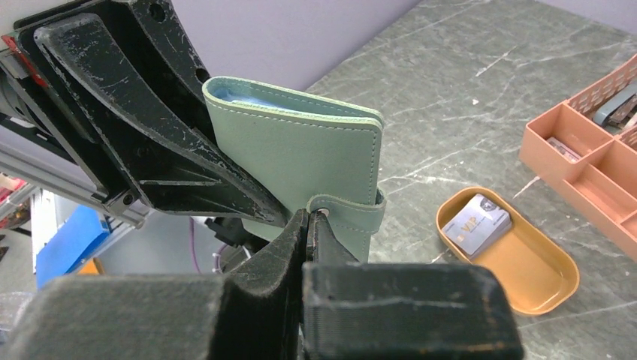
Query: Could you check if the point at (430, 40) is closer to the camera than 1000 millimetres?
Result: Yes
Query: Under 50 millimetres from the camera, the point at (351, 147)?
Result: No
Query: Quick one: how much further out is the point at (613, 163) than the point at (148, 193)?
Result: The point at (613, 163) is farther by 264 millimetres.
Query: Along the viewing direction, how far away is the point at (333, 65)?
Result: Close to 823 millimetres.
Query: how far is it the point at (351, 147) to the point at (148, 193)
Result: Looks like 115 millimetres.
